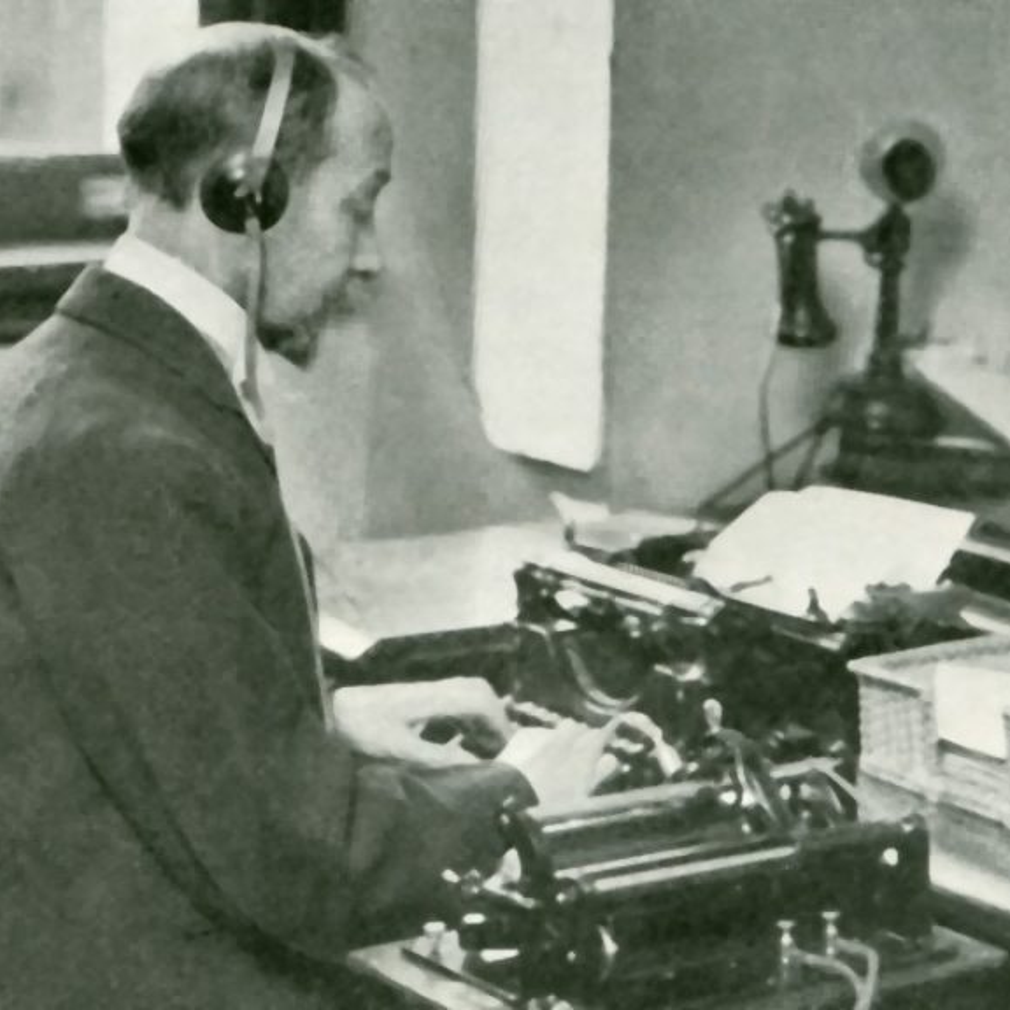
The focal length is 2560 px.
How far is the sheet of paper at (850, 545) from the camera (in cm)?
251.2
